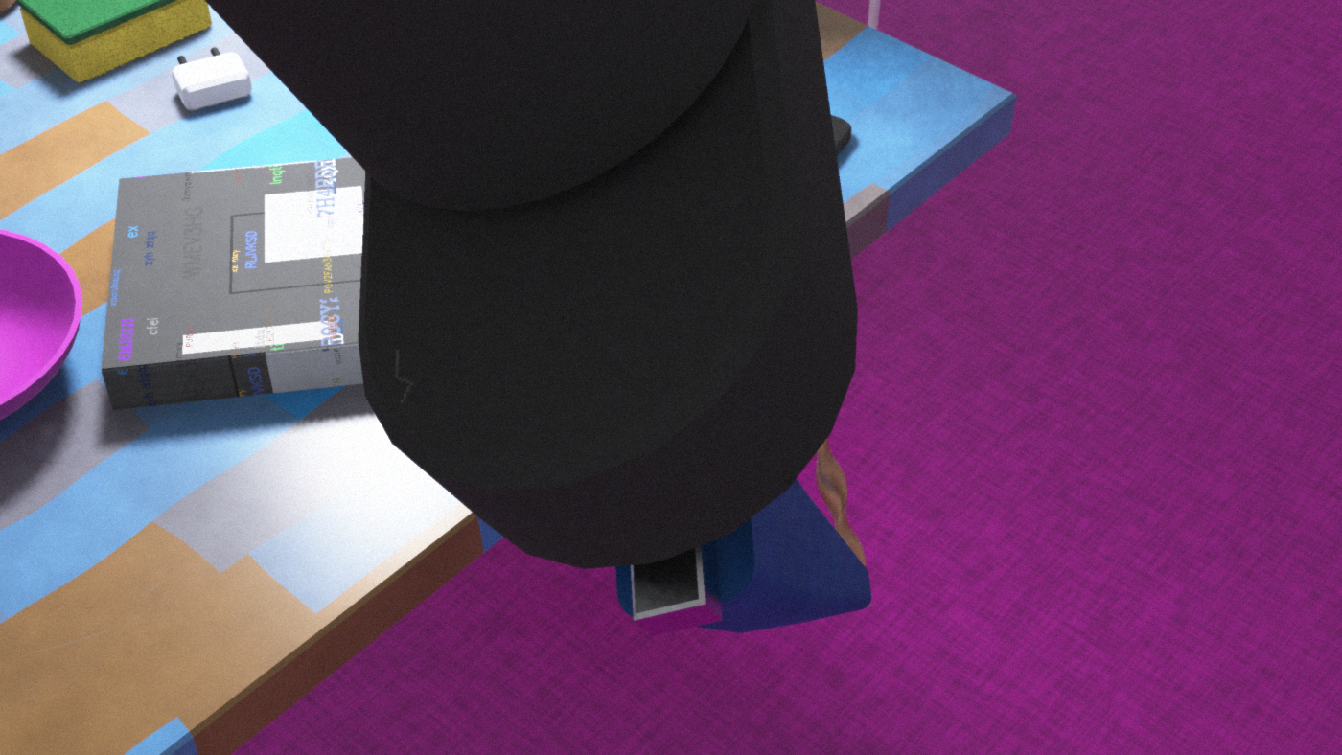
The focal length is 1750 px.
Operator: I need to know which of the charger at (211, 80) and point (12, 379) is farther from the camera.
Robot: the charger at (211, 80)
Operator: Please report the distance between the lens and point (1330, 235).
Robot: about 237.5 cm
Operator: Could you estimate how far point (723, 381) is from the camera?
Robot: about 17.2 cm
Operator: In this picture, how far from the camera is point (51, 353)?
Robot: about 80.5 cm
Operator: Camera-wise, point (302, 119) or point (247, 394), which is closer?
Robot: point (247, 394)
Operator: How far does point (300, 187) lie from the point of view of this shot?
Robot: about 87.3 cm
Operator: Measure point (723, 381) to the charger at (211, 80), straight line.
Robot: about 83.7 cm
